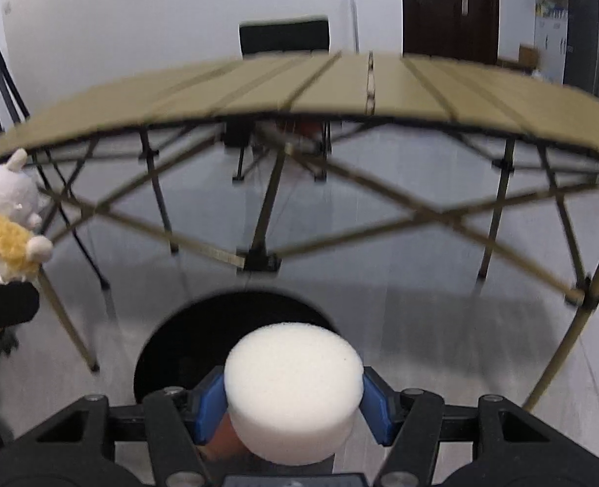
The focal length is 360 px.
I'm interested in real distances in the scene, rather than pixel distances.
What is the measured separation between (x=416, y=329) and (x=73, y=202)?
65.1 cm

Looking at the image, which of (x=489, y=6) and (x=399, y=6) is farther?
(x=489, y=6)

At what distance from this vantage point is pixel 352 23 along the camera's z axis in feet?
5.261

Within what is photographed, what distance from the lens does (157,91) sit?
16.58 inches

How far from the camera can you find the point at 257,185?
51.56 inches

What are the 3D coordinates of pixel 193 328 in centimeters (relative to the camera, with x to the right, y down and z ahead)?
(-12.8, 10.0, 41.7)

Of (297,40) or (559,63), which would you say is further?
(559,63)

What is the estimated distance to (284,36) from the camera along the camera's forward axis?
129.2 cm

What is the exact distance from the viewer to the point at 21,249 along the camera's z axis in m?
0.134

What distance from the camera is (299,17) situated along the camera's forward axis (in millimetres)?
1633

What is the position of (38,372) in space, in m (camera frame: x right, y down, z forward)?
(-0.600, 0.274, 0.637)

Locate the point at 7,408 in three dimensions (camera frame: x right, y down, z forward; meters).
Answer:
(-0.651, 0.337, 0.549)

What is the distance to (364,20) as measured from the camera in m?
1.584

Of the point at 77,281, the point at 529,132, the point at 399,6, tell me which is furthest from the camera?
the point at 399,6

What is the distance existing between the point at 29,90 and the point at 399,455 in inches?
123.46

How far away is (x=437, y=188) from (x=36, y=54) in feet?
9.058

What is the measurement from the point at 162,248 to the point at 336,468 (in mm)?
771

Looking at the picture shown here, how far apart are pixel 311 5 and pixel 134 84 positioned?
4.624 feet

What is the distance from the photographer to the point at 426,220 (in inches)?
13.33

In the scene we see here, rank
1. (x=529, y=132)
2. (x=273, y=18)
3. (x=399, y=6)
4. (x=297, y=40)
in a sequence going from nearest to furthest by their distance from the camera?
(x=529, y=132) < (x=297, y=40) < (x=399, y=6) < (x=273, y=18)

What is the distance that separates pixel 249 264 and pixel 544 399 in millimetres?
595

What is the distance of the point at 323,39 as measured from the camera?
1.283 meters
